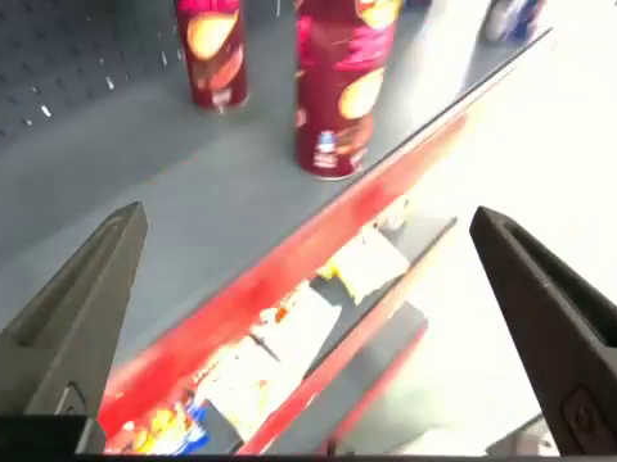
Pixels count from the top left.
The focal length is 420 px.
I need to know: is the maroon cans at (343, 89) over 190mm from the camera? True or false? true
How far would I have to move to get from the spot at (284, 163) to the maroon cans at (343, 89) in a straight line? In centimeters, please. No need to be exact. 10cm
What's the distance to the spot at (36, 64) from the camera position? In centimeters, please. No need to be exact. 41cm
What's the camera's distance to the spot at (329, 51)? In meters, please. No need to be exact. 0.31m
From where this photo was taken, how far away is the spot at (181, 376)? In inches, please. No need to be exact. 12in
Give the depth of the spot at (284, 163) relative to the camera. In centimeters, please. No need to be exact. 41cm
